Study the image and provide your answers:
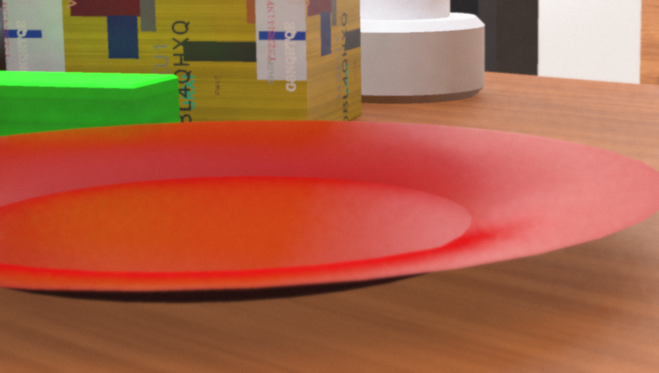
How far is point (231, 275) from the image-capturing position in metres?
0.276

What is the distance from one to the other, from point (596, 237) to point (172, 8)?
0.895 ft

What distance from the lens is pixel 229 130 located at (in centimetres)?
46.1

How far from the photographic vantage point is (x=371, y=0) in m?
0.634

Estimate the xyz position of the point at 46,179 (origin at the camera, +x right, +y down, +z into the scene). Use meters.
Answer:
(-0.081, -0.002, 0.414)

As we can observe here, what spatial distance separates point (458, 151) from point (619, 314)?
0.460 ft

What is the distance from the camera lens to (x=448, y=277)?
0.319 m

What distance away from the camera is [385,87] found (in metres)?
0.622

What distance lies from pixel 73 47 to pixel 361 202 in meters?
0.198

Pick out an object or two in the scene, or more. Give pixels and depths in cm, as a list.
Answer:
- plate (293, 206): 38.2 cm

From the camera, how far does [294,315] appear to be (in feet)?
0.955

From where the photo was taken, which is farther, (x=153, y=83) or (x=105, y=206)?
(x=153, y=83)

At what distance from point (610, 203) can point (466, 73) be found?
0.302 metres

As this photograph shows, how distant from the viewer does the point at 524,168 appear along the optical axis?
394mm

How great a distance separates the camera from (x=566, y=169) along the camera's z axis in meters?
0.384

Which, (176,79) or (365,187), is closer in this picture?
(365,187)

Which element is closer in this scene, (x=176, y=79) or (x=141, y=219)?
(x=141, y=219)

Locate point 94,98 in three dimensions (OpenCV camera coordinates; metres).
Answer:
(-0.078, -0.029, 0.481)
